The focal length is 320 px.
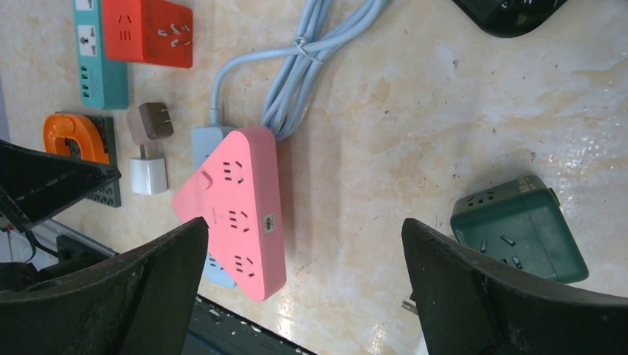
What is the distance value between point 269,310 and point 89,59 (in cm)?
36.4

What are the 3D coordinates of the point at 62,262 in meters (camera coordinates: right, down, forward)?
(-0.393, 0.129, 0.494)

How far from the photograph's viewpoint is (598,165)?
0.205 m

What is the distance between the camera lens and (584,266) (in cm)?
17.5

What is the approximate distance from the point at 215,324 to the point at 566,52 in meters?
0.445

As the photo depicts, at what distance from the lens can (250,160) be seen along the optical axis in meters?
0.244

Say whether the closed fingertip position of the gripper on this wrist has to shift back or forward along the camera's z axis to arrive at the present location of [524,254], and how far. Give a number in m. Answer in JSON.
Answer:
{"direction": "forward", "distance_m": 0.034}

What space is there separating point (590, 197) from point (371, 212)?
153 millimetres

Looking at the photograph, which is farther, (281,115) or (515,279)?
(281,115)

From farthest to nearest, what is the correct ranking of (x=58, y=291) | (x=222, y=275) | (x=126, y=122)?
1. (x=126, y=122)
2. (x=222, y=275)
3. (x=58, y=291)

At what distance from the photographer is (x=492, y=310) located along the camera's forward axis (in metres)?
0.076

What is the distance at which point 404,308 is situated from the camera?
285mm

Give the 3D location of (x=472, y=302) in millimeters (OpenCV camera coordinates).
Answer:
(42, 33, 85)

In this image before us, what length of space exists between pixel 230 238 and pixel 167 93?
20.3 cm

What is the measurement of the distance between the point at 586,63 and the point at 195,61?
1.105ft

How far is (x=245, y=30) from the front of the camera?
12.07 inches

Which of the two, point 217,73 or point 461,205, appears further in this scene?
point 217,73

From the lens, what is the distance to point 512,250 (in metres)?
0.186

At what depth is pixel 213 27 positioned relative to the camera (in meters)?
0.324

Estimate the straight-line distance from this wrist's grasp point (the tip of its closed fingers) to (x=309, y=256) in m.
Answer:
0.183

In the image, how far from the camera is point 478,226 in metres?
0.194

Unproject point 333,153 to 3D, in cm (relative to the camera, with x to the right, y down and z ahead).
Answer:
(1.7, -2.4, 28.9)

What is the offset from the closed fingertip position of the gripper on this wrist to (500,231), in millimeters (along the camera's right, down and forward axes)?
(114, 10, 39)

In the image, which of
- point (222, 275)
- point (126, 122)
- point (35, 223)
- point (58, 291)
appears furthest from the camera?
point (126, 122)

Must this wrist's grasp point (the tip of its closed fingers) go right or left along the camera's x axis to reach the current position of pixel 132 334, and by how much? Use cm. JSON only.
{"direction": "left", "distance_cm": 4.4}

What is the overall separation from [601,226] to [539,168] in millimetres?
53

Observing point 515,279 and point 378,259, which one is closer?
point 515,279
